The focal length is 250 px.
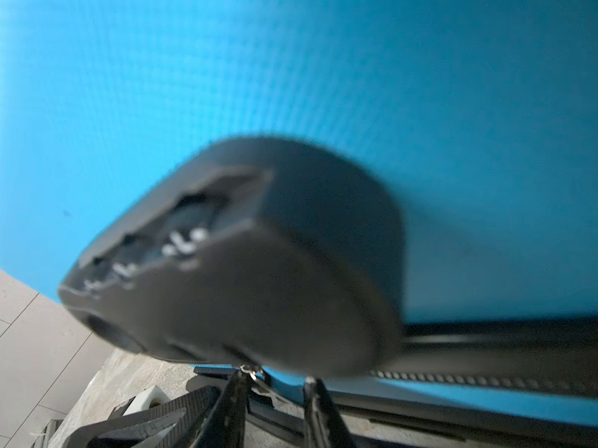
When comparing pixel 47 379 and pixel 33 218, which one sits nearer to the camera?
pixel 33 218

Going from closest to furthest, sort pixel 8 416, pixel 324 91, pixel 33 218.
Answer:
1. pixel 324 91
2. pixel 33 218
3. pixel 8 416

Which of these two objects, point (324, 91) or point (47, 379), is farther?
point (47, 379)

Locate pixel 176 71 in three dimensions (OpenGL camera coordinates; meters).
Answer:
(-0.021, 0.024, -0.042)

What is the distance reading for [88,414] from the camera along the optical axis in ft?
1.183

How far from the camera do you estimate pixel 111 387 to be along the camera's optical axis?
375mm

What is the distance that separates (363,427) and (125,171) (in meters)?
0.171

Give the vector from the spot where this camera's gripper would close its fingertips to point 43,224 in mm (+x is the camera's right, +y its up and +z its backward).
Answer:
(-62, 56, 25)

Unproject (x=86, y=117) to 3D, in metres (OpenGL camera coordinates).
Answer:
(-0.042, 0.020, -0.047)

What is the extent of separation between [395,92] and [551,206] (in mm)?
31

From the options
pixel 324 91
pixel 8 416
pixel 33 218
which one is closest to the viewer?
pixel 324 91

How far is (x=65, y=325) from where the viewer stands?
462 mm

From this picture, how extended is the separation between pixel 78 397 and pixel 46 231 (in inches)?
25.86

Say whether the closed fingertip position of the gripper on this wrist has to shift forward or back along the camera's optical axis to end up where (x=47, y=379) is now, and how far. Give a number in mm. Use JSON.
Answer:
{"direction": "forward", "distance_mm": 348}

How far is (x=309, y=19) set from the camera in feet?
0.127

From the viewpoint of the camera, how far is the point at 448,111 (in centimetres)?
4.2

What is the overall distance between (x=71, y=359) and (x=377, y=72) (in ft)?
2.331

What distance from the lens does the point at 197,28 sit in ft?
0.128

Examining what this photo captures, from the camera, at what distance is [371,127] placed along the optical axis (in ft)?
0.143

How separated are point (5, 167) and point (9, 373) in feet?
2.168

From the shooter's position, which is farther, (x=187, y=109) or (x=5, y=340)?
(x=5, y=340)

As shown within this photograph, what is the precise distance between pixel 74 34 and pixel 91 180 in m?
0.027

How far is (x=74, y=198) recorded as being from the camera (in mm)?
57

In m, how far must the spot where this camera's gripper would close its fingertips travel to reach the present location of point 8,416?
0.693

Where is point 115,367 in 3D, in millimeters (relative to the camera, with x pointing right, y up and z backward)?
(-338, -248, -412)

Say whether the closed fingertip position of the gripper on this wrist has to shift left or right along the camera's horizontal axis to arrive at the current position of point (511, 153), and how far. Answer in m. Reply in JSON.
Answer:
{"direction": "right", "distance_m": 0.045}

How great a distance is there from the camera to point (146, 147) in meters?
0.048
